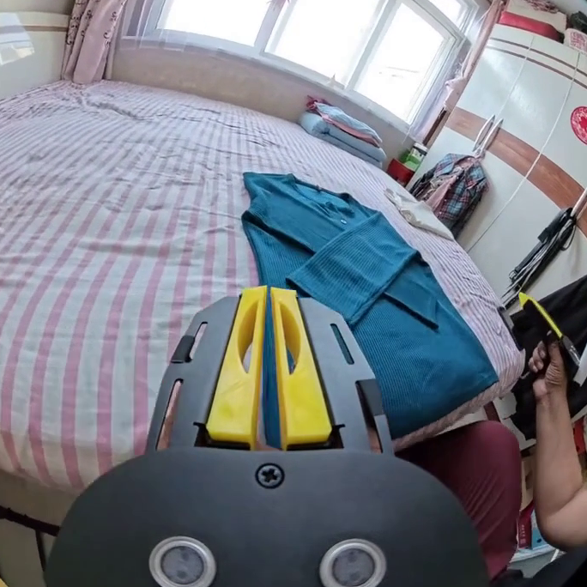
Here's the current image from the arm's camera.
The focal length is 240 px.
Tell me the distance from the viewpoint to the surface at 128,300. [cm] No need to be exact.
32 cm
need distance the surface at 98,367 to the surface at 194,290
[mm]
203 mm
